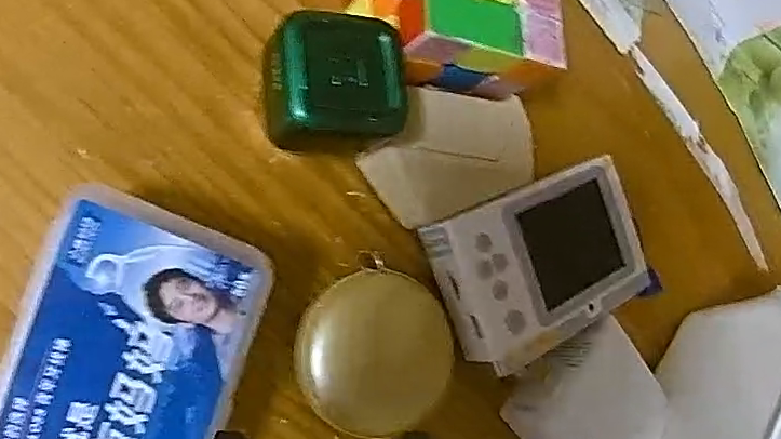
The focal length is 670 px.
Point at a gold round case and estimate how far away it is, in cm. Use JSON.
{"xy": [374, 355], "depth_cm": 20.4}
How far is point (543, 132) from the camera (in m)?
0.258
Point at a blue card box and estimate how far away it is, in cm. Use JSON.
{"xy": [122, 372], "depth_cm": 15.7}
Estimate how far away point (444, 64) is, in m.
0.197
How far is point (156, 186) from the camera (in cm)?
19.7
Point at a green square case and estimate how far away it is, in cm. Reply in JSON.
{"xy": [338, 79], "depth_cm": 17.7}
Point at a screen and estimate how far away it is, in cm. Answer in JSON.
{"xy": [537, 264], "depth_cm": 22.0}
